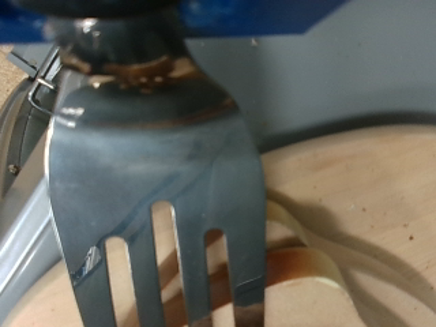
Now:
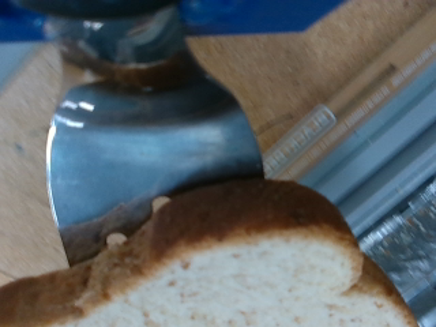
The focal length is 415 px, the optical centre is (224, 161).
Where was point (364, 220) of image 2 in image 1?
out of view
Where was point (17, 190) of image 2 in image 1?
out of view
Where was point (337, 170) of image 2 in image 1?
out of view
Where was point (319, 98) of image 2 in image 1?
out of view
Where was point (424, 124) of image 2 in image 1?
out of view
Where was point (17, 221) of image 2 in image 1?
out of view
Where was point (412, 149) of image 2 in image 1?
out of view
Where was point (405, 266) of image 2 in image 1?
out of view
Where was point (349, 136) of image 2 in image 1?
out of view
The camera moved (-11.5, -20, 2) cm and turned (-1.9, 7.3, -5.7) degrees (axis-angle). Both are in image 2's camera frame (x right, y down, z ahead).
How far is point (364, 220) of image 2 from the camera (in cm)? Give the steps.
Match in image 1: out of view, so can't triangulate
Depth ≈ 20.6 cm
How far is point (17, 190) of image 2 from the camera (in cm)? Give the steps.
Match in image 1: out of view, so can't triangulate
Depth ≈ 25.6 cm
